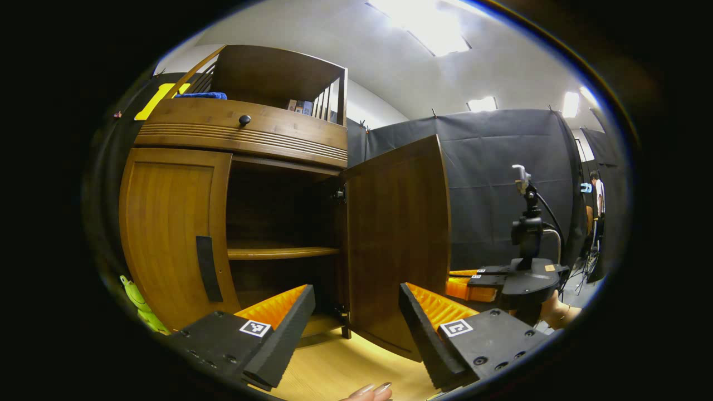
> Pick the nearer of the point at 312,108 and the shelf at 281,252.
The shelf at 281,252 is nearer.
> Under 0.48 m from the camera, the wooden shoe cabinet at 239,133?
yes
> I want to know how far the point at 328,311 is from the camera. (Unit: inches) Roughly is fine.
That's 19 in.
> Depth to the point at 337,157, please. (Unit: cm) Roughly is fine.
Its depth is about 45 cm.
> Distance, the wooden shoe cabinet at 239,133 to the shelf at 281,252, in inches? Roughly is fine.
Looks like 12 in.
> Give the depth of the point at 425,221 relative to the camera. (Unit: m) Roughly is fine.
0.27 m.
